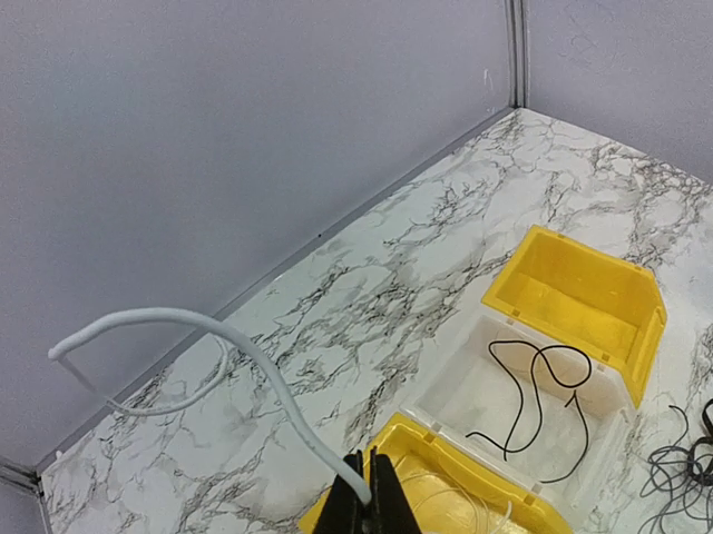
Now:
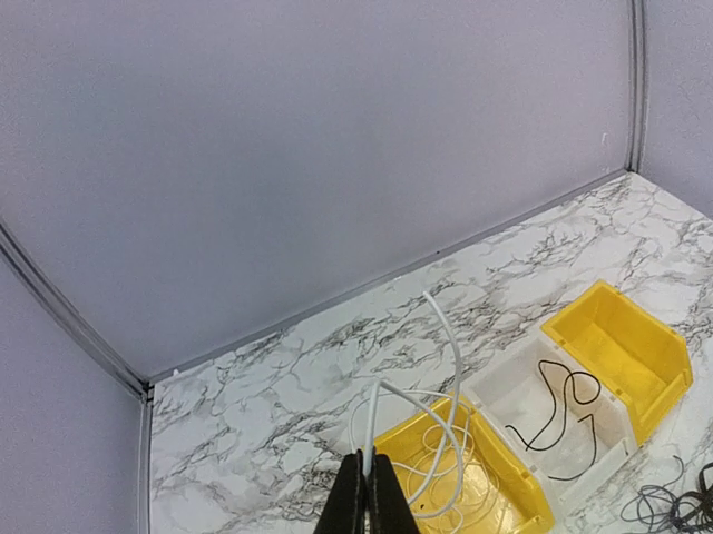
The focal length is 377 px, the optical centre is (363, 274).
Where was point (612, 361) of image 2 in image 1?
[567, 317]
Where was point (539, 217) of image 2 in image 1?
[430, 171]
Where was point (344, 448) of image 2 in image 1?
[274, 512]
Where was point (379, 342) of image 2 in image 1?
[275, 363]
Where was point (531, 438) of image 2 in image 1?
[505, 439]
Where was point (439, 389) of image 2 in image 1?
[368, 407]
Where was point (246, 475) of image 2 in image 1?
out of view
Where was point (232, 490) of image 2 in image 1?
out of view
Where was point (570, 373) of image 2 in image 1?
[539, 349]
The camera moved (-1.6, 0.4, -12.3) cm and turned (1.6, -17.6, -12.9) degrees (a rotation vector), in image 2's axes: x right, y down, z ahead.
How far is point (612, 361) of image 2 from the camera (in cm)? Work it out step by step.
Match in image 1: (567, 317)
Lens distortion: too large to triangulate
Depth ≈ 40.9 cm
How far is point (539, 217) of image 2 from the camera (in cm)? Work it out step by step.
Match in image 1: (430, 171)
Lens distortion: too large to triangulate
Depth ≈ 66.0 cm
